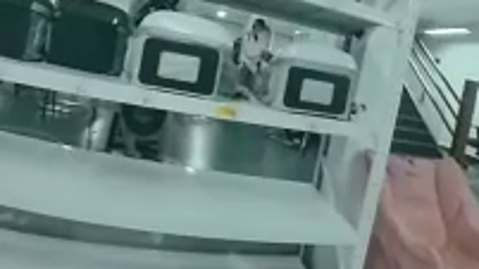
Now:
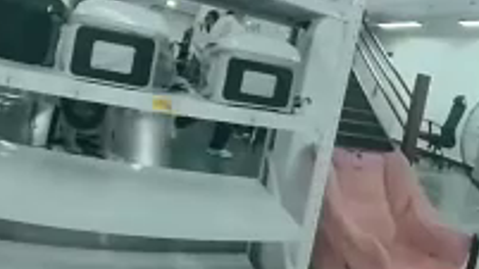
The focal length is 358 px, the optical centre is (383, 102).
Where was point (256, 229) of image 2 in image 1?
[309, 232]
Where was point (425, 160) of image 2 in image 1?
[473, 167]
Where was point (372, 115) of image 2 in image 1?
[421, 122]
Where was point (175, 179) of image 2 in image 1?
[229, 183]
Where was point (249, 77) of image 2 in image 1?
[308, 85]
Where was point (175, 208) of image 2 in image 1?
[235, 210]
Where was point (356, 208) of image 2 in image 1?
[408, 213]
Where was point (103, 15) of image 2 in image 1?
[167, 27]
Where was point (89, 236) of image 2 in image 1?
[148, 237]
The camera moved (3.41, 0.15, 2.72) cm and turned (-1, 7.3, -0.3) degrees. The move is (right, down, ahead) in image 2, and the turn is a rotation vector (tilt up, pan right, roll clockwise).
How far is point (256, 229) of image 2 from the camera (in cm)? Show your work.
Match in image 1: (309, 232)
Lens distortion: too large to triangulate
Estimated depth ≈ 123.5 cm
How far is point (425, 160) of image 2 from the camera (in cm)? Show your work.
Match in image 1: (473, 167)
Lens distortion: small
With the camera's turn undone = (473, 167) rotated by (1, -7.3, 0.3) degrees = (425, 159)
Shift in y = 159 − 160 = -1 px, too small to triangulate
Estimated depth ≈ 576.7 cm
